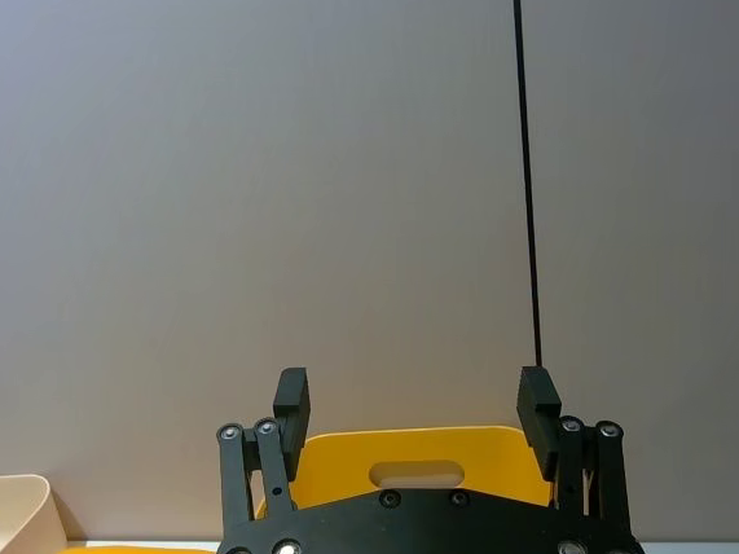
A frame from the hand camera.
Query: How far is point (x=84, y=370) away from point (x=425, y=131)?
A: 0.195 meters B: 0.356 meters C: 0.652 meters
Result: B
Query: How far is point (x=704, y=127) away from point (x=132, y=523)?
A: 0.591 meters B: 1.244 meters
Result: A
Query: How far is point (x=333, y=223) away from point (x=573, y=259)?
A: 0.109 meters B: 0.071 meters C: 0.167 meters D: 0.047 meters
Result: C
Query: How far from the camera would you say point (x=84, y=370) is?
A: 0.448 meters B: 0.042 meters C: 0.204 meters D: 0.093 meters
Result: A
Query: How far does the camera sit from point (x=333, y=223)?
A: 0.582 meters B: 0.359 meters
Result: B
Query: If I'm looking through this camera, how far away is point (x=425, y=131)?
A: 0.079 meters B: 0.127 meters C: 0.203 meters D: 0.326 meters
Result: D
